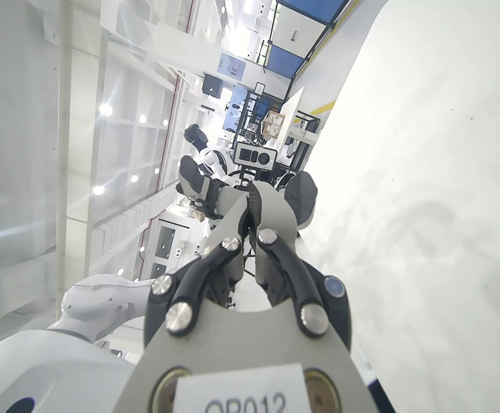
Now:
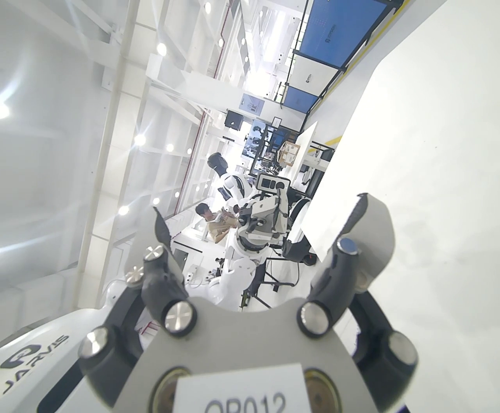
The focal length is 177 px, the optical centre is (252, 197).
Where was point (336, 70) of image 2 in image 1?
[323, 26]
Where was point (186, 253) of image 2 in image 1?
[173, 230]
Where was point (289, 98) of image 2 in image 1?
[273, 60]
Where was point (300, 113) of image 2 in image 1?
[285, 78]
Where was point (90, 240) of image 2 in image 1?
[65, 223]
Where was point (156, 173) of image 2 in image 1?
[131, 148]
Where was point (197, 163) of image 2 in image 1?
[175, 136]
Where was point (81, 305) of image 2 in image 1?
[68, 287]
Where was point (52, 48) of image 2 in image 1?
out of view
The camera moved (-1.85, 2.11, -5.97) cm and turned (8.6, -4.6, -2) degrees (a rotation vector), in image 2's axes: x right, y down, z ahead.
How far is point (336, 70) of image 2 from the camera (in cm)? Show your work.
In image 1: (323, 26)
Lens distortion: small
With the camera's turn undone = (323, 26) rotated by (-8.6, 4.6, 2) degrees = (335, 69)
Shift in x = 335 − 336 = -1 px, too small to triangulate
Estimated depth ≈ 342.4 cm
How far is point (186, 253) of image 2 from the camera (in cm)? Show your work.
In image 1: (173, 230)
Lens distortion: small
With the camera's turn undone = (173, 230) rotated by (-8.6, 4.6, 2) degrees = (185, 254)
Shift in x = 185 − 186 = -1 px, too small to triangulate
Estimated depth ≈ 582.7 cm
